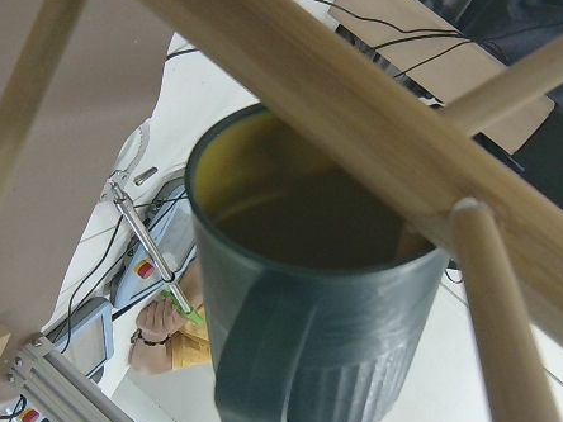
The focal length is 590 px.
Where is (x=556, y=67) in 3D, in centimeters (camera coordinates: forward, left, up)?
(13.9, -6.5, 3.4)

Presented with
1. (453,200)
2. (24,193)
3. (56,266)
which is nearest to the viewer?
(453,200)

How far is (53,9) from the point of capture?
0.150 meters

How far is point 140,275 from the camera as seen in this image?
3.316 feet

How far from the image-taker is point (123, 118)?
1.603 feet

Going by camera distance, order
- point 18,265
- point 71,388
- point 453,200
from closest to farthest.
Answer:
point 453,200 → point 18,265 → point 71,388

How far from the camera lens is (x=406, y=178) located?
5.18 inches

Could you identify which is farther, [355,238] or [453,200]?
[355,238]

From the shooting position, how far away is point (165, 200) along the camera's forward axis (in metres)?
0.945

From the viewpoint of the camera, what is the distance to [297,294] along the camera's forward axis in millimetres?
136

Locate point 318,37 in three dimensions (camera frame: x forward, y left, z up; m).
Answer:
(0.137, -0.009, 0.040)

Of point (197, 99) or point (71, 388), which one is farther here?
point (197, 99)

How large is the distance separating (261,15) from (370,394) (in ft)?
0.351

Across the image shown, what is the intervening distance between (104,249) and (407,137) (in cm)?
86.1

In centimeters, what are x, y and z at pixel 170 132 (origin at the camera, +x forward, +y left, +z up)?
(83.4, 15.4, 10.9)

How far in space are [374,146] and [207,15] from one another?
0.050 metres

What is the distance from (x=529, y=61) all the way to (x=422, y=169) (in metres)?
0.040

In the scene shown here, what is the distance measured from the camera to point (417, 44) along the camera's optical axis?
980mm

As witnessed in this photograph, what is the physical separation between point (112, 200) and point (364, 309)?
2.363ft

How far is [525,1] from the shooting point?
1275 mm

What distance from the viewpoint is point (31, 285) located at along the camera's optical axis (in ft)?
1.847

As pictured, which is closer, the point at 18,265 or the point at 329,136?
the point at 329,136

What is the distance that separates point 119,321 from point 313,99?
1186 mm
